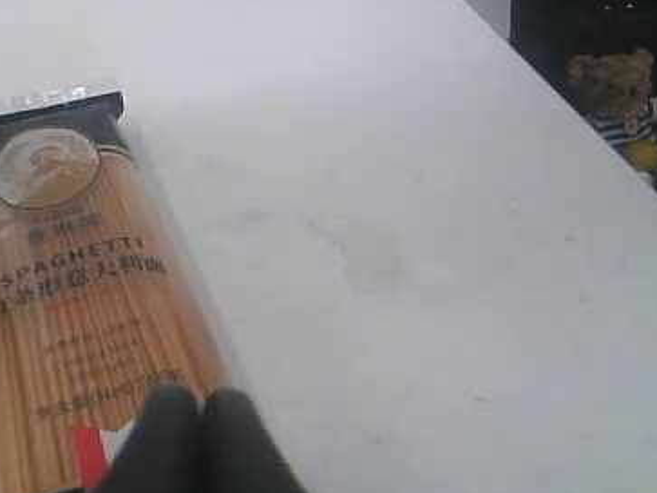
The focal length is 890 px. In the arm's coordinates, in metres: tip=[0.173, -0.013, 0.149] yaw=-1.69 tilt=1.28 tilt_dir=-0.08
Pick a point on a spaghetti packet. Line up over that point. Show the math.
Spaghetti packet: pixel (84, 318)
Where the gripper would land: below the image
Gap right in the image ≈ -0.057 m
Gap up in the image ≈ 0.167 m
Image right, in the arm's axes = (cos(yaw), sin(yaw)) = (cos(-1.69), sin(-1.69)) = (-0.119, -0.993)
Image up, in the arm's axes = (-sin(yaw), cos(yaw)) = (0.993, -0.119)
Move = gap right × image right + gap up × image up = -0.057 × (-0.119, -0.993) + 0.167 × (0.993, -0.119) = (0.173, 0.037) m
New position = tip + move = (0.173, -0.013) + (0.173, 0.037) = (0.346, 0.024) m
Length of the move = √(0.173² + 0.037²) = 0.177 m
Lined up before the move (within 0.02 m)? 0.177 ≥ 0.02, so no
